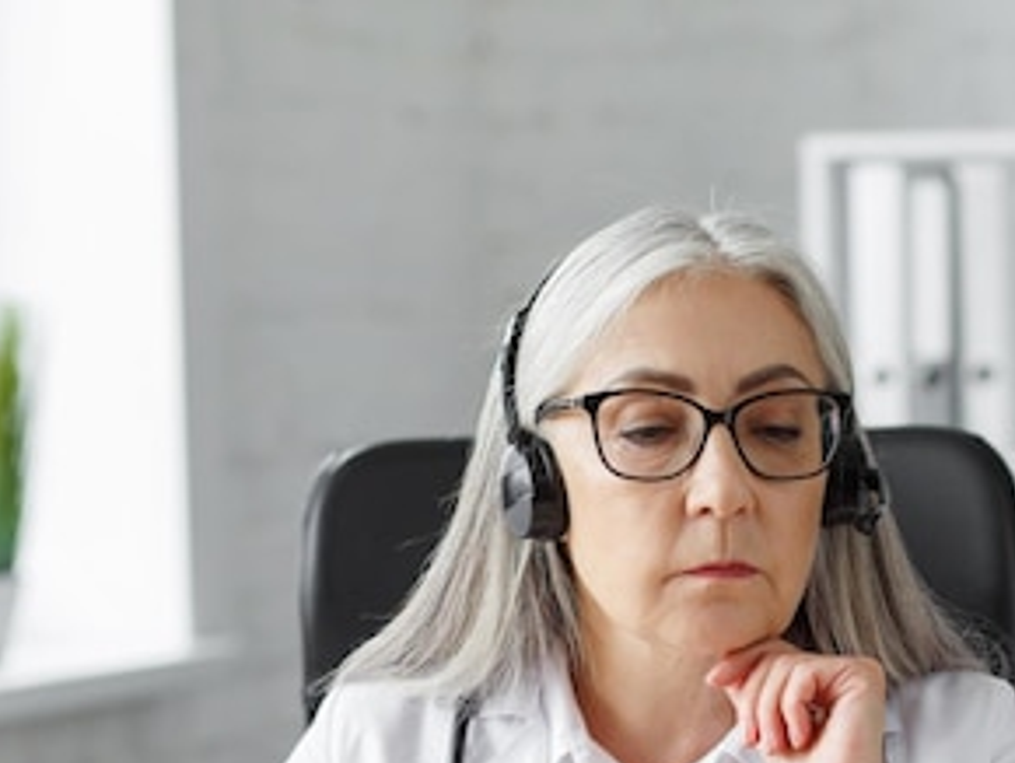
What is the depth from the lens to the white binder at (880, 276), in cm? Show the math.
Opposite edges: (875, 160), (877, 424)
True size across the view ≈ 30.7 cm
Size in the image = √((877 - 875)² + (424 - 160)²) = 264 px
Focal length ≈ 3210 px
Depth = focal length · true size / size in the image = 3210 · 30.7 / 264 = 373.3 cm
